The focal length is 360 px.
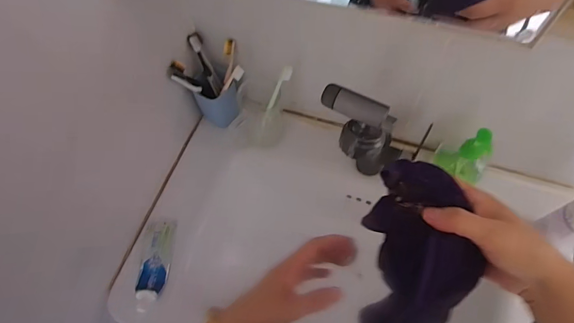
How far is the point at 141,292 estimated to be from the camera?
1.894 feet

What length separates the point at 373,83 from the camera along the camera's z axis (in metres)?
0.617

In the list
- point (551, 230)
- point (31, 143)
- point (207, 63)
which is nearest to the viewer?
point (31, 143)

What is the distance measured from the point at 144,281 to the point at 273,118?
361mm

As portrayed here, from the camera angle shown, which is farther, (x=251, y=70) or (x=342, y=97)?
(x=251, y=70)

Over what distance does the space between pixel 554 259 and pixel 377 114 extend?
0.635 feet

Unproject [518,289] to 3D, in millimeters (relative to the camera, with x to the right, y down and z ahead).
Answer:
(195, 109, 309)

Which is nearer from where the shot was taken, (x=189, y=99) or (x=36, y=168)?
(x=36, y=168)

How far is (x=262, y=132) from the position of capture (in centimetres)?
67.0

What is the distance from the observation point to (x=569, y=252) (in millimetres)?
622

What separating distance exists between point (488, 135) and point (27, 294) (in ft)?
2.194

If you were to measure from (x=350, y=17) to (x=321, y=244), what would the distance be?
0.366 metres

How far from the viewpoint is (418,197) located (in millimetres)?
317

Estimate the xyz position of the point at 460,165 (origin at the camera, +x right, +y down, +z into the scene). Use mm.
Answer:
(291, 8, 620)

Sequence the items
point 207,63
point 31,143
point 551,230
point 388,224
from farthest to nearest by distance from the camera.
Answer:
point 207,63 → point 551,230 → point 31,143 → point 388,224

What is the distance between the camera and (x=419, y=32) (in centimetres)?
53.9

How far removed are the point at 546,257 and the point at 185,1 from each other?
60.4cm

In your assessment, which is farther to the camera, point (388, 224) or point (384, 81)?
point (384, 81)

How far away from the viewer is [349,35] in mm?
591

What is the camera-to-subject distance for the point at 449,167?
0.622m

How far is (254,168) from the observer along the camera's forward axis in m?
0.694

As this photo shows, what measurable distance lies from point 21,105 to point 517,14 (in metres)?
0.579

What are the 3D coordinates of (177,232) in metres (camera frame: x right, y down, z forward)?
(-0.203, 0.131, 0.652)
